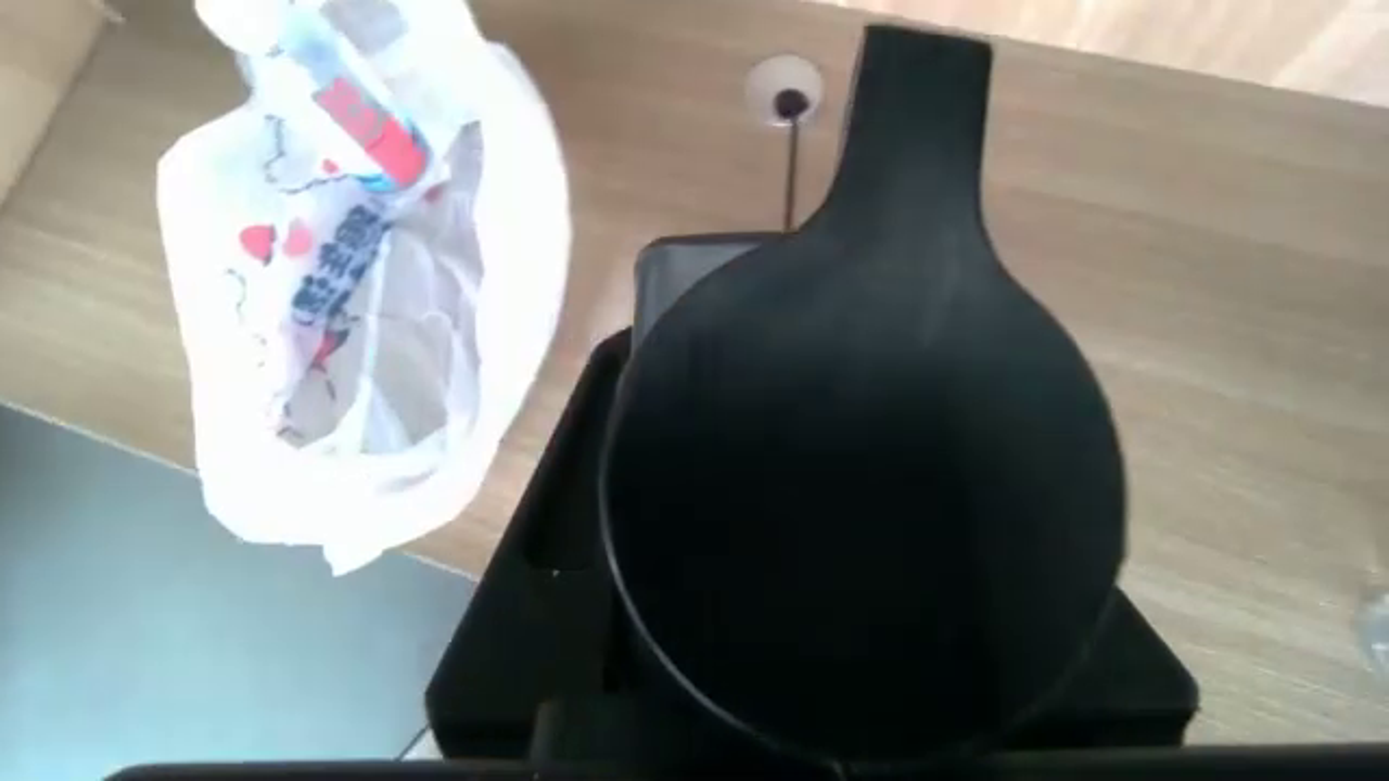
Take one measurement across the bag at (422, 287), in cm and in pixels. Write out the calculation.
Physical size ~ 23.2 cm
Opposite edges: (172, 287), (565, 287)
Apparent size = 565 - 172 = 393 px
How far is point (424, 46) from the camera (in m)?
0.45
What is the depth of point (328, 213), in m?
0.52
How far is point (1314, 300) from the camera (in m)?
0.43
